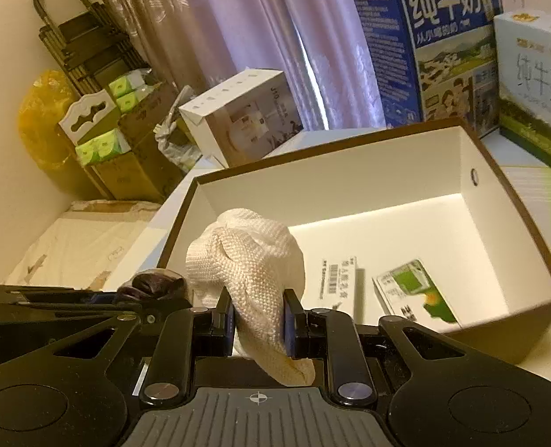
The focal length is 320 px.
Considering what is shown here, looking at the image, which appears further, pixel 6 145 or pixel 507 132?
pixel 6 145

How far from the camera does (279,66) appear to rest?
1.385m

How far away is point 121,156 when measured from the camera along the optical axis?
3.633ft

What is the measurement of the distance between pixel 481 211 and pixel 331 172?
183 millimetres

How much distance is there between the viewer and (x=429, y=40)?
32.2 centimetres

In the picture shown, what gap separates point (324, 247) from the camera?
410 mm

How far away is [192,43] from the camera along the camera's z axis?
4.783ft

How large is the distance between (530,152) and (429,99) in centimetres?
20.0

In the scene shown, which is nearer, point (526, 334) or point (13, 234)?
point (526, 334)

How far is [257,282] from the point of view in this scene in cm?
11.4

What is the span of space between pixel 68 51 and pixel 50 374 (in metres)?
1.868

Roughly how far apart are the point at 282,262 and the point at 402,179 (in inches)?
12.07

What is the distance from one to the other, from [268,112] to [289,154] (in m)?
0.241

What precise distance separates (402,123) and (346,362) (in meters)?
0.431

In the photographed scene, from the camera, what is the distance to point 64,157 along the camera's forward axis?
128.8 centimetres

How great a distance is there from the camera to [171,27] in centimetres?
142.0

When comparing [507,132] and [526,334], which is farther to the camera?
[507,132]

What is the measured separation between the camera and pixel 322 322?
0.304 feet

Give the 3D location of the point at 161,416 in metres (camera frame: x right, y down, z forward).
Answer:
(-0.020, 0.035, 0.049)

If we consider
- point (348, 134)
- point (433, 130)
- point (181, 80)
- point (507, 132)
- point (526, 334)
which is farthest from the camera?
point (181, 80)

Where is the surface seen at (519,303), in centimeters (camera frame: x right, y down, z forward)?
(22.2, 7.3, 23.3)

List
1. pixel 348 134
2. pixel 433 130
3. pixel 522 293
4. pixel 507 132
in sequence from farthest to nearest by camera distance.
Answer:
pixel 348 134 > pixel 507 132 > pixel 433 130 > pixel 522 293

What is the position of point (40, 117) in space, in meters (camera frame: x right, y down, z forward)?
(-1.050, -0.477, 1.152)
